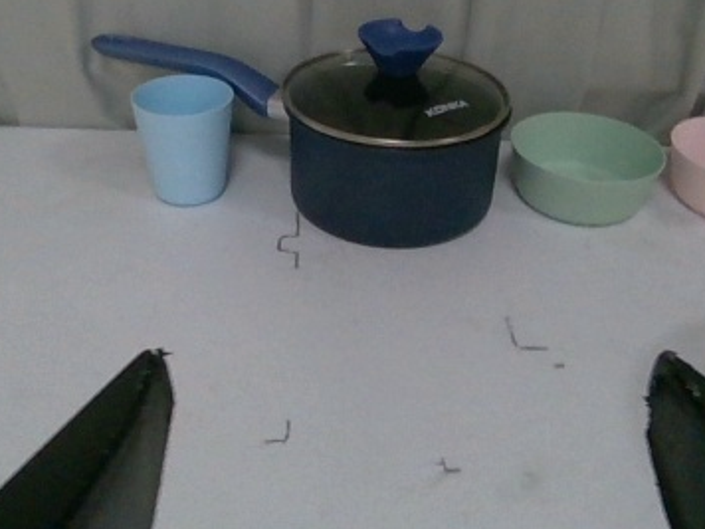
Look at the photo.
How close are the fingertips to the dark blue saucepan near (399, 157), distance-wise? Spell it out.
forty-three centimetres
